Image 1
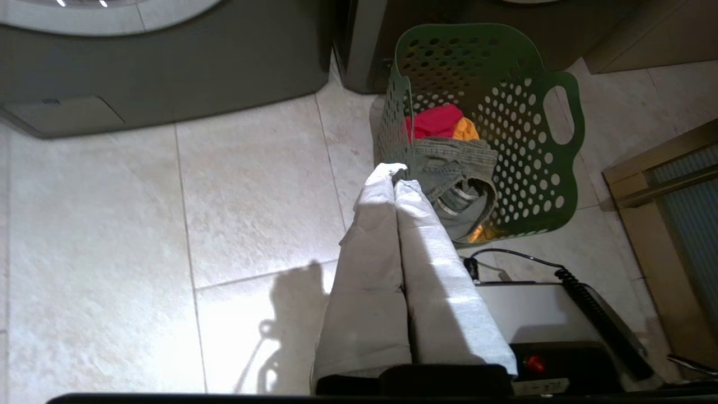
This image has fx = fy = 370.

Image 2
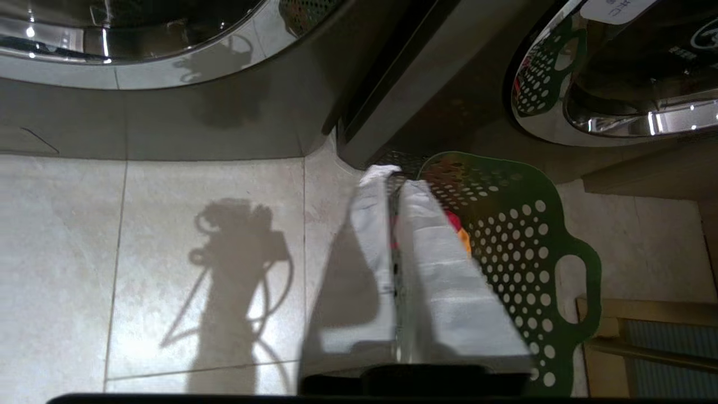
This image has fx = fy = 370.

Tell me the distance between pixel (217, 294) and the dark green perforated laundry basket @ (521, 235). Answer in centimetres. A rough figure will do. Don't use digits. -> fifty-six centimetres
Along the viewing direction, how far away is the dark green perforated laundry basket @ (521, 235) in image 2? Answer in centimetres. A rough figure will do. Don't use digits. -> sixty-five centimetres
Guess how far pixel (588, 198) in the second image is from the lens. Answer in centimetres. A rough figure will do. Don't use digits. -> one hundred two centimetres
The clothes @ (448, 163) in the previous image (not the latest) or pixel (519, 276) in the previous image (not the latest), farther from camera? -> pixel (519, 276) in the previous image (not the latest)
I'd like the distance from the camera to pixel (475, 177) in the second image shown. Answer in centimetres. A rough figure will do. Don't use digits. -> sixty-three centimetres
